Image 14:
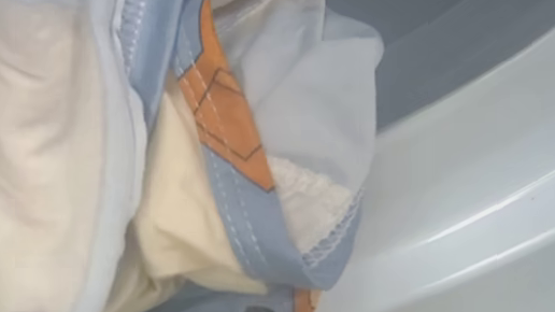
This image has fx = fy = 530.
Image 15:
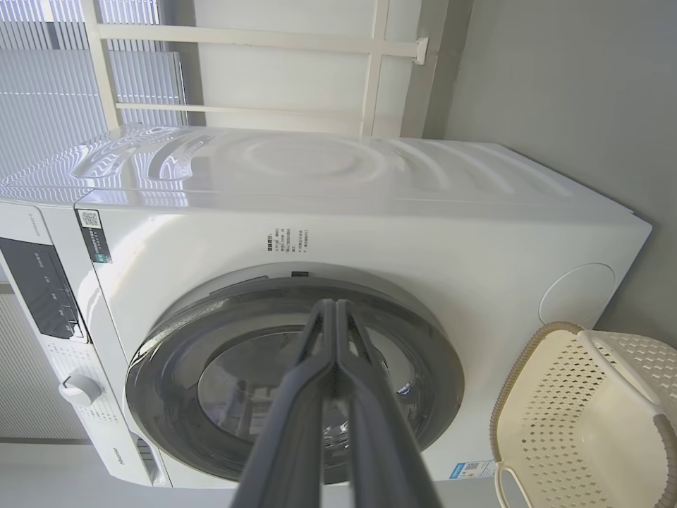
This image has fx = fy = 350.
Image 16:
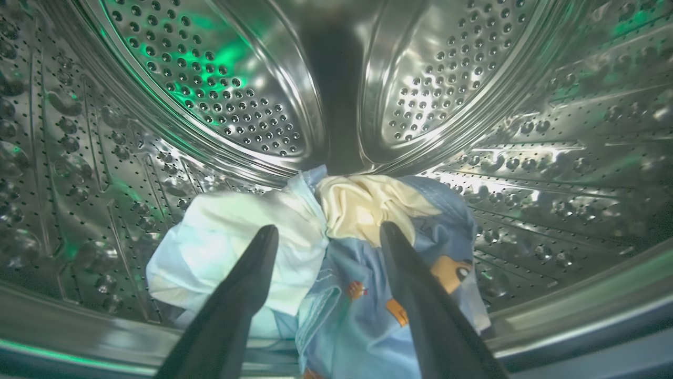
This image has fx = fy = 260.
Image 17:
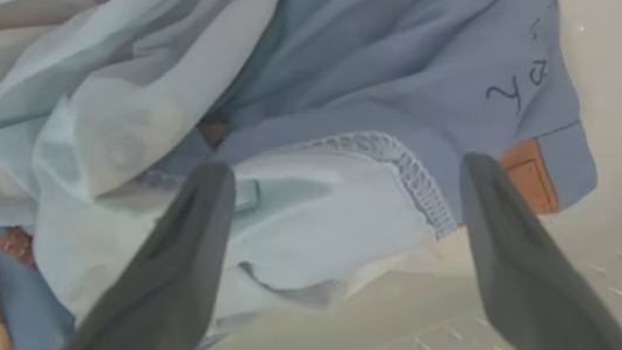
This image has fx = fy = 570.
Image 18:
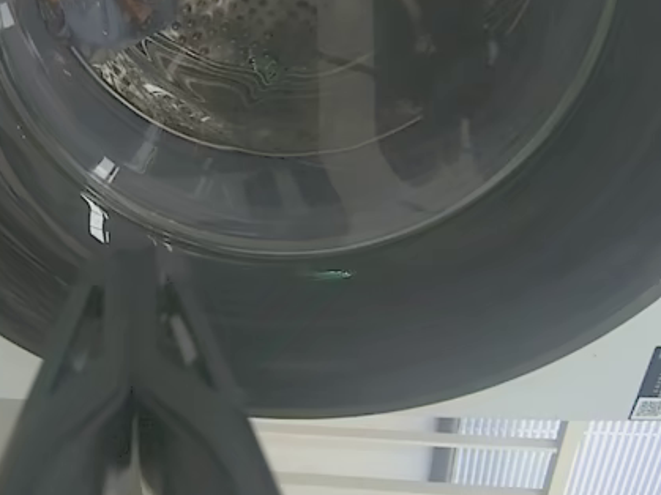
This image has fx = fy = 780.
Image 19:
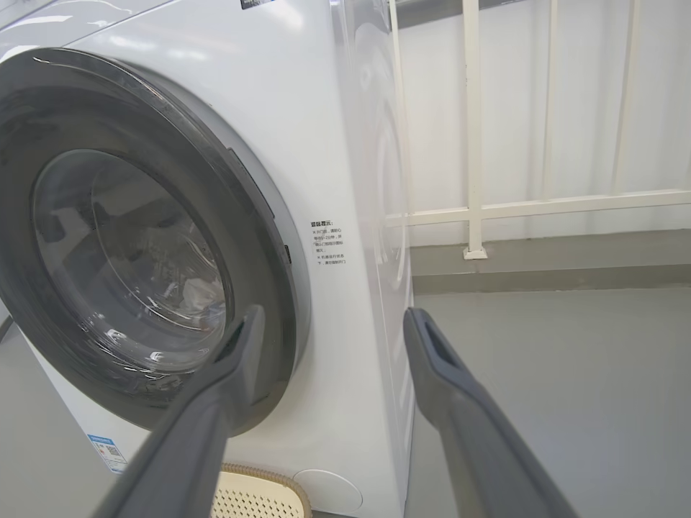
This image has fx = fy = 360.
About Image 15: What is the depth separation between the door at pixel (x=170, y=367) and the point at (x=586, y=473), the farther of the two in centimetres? It's 8.1 centimetres farther away.
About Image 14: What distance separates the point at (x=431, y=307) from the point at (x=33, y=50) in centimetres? ~18.7 centimetres
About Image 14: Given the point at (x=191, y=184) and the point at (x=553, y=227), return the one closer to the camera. It looks like the point at (x=191, y=184) is nearer.
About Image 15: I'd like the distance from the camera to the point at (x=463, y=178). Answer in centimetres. Estimated at 51.2 centimetres.
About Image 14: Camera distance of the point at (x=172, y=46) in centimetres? The camera is 10.9 centimetres from the point at (x=172, y=46).
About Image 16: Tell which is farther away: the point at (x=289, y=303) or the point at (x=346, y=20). the point at (x=346, y=20)
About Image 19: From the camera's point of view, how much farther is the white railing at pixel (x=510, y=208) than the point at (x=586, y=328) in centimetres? 18.0 centimetres farther.
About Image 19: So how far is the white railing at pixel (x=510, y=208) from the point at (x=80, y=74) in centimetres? Straight line: 107.6 centimetres.
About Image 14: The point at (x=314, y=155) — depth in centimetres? It's about 11.7 centimetres away.
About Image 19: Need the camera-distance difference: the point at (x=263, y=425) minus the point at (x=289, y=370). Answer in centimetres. It's 11.0 centimetres deeper.
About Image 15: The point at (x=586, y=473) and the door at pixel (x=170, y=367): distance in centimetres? About 60.9 centimetres.
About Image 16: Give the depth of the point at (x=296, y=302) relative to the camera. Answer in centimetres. The point at (x=296, y=302) sits about 13.1 centimetres away.
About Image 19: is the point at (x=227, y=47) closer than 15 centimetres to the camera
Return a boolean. false
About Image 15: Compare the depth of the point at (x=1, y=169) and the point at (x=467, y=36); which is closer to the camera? The point at (x=467, y=36) is closer to the camera.
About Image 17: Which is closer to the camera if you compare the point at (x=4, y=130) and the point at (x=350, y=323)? That would be the point at (x=4, y=130).
